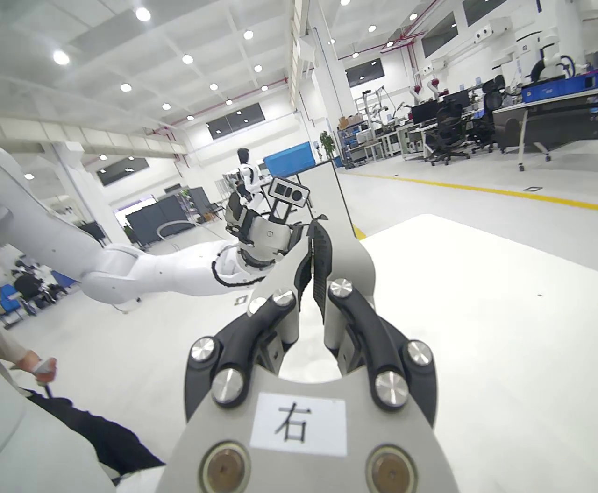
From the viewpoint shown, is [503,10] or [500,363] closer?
[500,363]

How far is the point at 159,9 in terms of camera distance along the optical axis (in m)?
2.755

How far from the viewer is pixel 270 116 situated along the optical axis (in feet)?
20.709

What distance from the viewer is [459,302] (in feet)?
1.141

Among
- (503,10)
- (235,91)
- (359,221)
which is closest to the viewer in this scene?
(359,221)

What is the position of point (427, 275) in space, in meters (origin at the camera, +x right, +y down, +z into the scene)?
(0.245, 0.079, 0.436)

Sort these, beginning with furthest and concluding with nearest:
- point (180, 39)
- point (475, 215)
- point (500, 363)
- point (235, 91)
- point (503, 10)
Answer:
point (235, 91) > point (503, 10) > point (180, 39) > point (475, 215) > point (500, 363)

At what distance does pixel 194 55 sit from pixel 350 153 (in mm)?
4433

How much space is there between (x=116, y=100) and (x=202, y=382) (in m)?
6.315

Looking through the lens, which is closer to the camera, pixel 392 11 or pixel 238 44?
pixel 238 44

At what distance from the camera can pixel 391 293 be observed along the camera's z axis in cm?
43.4

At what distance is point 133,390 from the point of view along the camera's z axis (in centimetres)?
158.8

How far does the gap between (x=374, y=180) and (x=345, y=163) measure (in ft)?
6.956

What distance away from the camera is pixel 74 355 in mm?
2399

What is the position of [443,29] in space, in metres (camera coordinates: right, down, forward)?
(3.531, -5.259, 5.222)

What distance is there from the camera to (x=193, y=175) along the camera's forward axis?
601.9cm

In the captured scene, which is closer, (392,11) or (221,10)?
(221,10)

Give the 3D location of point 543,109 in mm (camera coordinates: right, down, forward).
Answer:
(2511, -1335, 2118)

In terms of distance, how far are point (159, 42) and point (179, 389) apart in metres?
4.910

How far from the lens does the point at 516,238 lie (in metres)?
1.506

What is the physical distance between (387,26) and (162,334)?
794.4 cm

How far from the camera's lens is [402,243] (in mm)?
583

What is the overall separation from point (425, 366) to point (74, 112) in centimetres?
636.4
